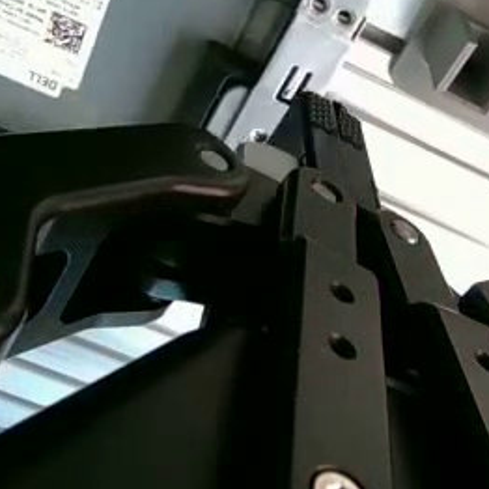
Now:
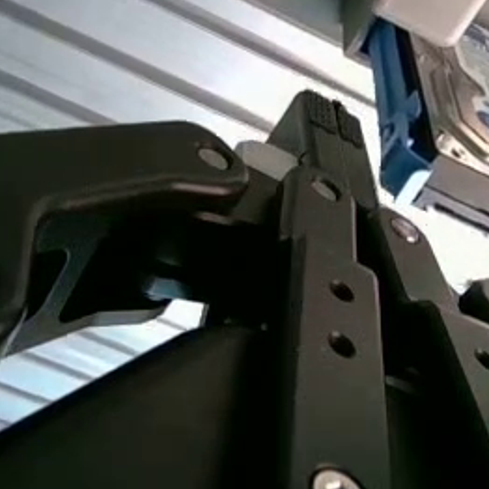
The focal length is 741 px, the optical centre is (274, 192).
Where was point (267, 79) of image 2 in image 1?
[444, 178]
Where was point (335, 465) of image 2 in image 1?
on the gripper
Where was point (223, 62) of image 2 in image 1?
[404, 164]
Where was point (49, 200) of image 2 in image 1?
on the gripper
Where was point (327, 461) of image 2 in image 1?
on the gripper
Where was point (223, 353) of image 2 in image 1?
on the gripper
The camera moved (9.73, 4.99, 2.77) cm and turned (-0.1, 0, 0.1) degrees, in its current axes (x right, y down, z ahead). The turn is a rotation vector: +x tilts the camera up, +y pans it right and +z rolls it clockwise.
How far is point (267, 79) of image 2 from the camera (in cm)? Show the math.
Same point in image 1: (444, 178)
Lens distortion: small
Without the rotation = (444, 178) rotated by (0.1, 0, -0.1) degrees = (444, 176)
Shift in x = 444 - 267 = 177 px
Pixels from centre = 444 - 274 = 170 px
Depth = (focal length * move right - pixels from centre * move ahead) / shift = (741 * 9.73 - 170 * 2.77) / 177 = (7209.93 - 470.9) / 177 = 6739.03 / 177 = 38.1 cm
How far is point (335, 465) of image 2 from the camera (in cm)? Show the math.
Same point in image 1: it moves with the camera, so can't triangulate
Estimated depth ~ 6.8 cm
